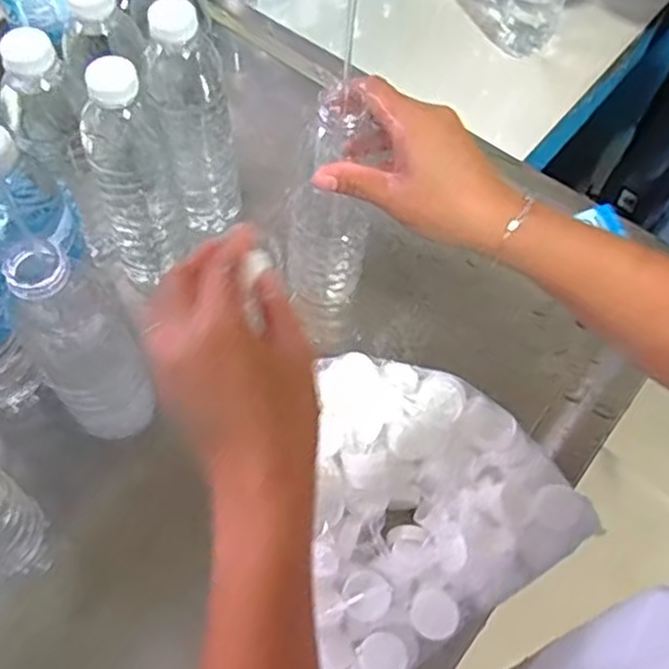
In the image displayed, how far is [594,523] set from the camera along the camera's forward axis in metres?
0.485

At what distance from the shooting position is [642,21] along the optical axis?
861 mm

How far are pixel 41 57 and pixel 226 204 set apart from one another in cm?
20.7

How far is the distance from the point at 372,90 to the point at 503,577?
1.067 feet

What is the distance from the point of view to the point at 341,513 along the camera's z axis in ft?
1.548

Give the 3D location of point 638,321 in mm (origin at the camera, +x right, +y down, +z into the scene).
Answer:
(176, -7, 411)

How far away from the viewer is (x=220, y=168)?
0.581 metres

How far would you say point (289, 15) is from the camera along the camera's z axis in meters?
0.889

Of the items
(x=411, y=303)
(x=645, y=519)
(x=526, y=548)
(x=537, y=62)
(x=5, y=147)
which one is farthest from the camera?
(x=645, y=519)

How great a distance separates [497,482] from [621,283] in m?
0.160

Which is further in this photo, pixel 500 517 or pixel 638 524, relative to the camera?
pixel 638 524

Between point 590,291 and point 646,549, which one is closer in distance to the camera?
point 590,291

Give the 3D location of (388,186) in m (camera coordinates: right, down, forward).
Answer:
(0.033, -0.090, 0.433)

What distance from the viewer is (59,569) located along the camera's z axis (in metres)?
0.497

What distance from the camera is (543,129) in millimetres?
841

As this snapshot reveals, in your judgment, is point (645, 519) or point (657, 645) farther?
point (645, 519)

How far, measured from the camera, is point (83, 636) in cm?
48.5

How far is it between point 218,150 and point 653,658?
458 millimetres

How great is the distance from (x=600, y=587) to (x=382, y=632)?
4.134 feet

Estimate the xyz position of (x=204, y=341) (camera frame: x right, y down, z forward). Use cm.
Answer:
(-6.0, 0.3, 31.5)

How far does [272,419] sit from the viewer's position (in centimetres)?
31.1

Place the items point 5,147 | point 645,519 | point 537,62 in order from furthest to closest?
point 645,519 > point 537,62 > point 5,147

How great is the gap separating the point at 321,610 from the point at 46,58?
395mm
